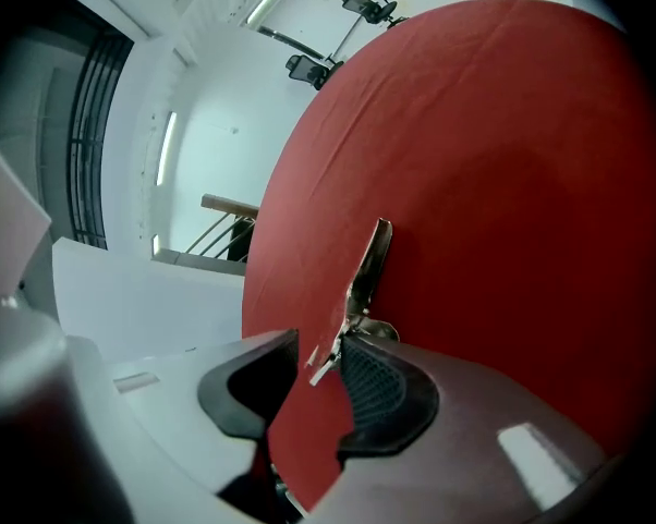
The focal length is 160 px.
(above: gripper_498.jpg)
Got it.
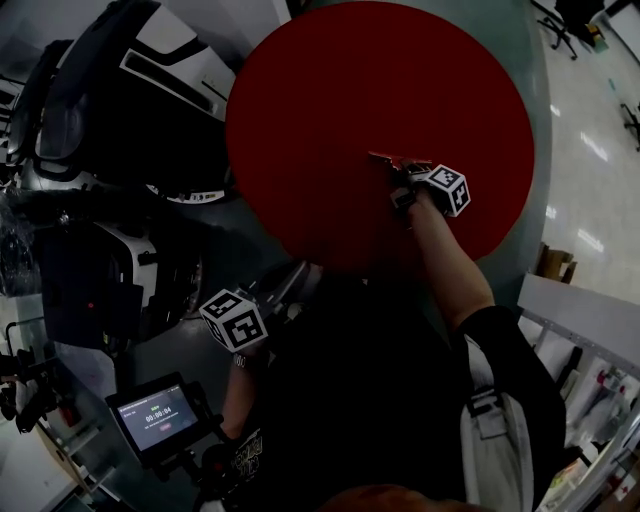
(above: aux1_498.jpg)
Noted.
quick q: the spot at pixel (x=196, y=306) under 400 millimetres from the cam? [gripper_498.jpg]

No

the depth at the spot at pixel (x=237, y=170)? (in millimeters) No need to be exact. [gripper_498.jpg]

2581 millimetres

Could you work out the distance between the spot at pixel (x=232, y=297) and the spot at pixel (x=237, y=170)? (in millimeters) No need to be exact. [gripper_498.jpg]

2812 millimetres

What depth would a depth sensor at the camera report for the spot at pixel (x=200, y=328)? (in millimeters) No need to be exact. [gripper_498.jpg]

812 millimetres

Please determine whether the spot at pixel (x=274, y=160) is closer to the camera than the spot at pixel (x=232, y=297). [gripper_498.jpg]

No

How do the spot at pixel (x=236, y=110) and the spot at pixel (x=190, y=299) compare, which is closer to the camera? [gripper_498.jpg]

The spot at pixel (x=190, y=299)

